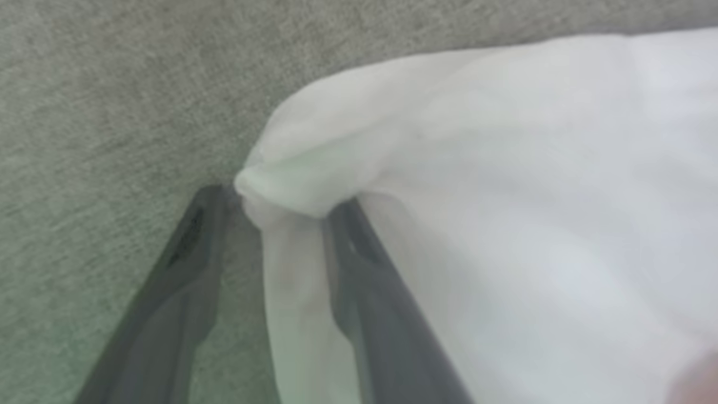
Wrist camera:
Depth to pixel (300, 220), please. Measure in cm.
10

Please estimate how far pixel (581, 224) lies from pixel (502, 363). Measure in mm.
35

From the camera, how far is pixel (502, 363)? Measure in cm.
11

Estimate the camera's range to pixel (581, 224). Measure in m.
0.11

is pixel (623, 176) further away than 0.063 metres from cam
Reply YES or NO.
YES

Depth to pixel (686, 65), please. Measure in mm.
110

